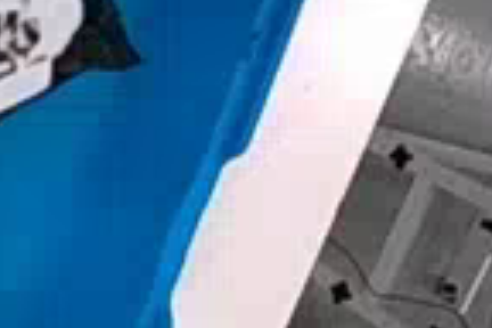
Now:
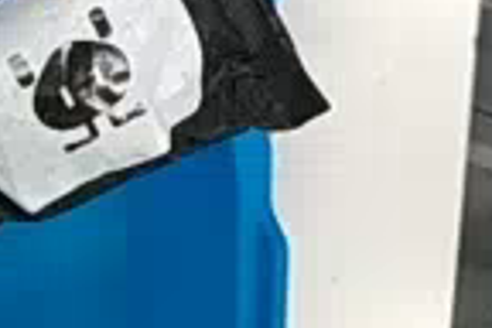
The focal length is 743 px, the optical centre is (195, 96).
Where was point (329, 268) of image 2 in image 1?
out of view
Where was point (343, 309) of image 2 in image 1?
out of view
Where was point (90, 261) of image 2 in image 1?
[18, 289]
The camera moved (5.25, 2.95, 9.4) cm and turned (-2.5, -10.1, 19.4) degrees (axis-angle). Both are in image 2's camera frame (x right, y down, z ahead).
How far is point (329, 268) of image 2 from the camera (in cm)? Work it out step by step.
Match in image 1: out of view, so can't triangulate
Depth by eye ≈ 37.3 cm
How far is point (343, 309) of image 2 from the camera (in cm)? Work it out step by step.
Match in image 1: out of view, so can't triangulate
Depth by eye ≈ 38.4 cm
